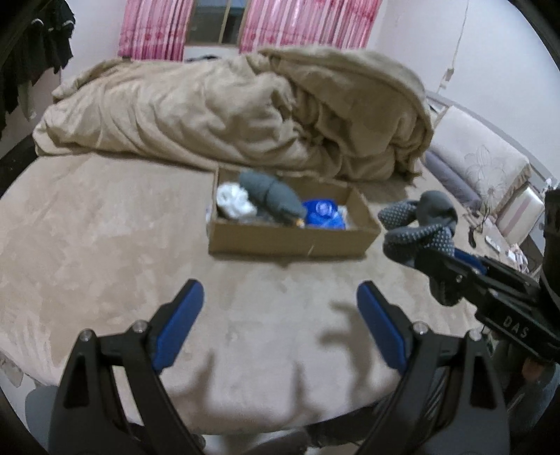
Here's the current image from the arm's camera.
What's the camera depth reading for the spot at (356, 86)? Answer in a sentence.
The depth is 32.5 cm.

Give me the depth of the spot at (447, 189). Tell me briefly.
Somewhere near 88.0 cm.

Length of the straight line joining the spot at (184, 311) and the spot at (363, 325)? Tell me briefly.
About 25.3 cm, straight-line.

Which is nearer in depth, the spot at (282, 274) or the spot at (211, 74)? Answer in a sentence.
It's the spot at (282, 274).

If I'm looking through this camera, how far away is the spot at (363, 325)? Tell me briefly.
Estimated at 25.8 cm.

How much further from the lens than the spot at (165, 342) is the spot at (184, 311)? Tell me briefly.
2.1 cm.

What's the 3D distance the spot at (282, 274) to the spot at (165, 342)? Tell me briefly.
Approximately 22.7 cm.

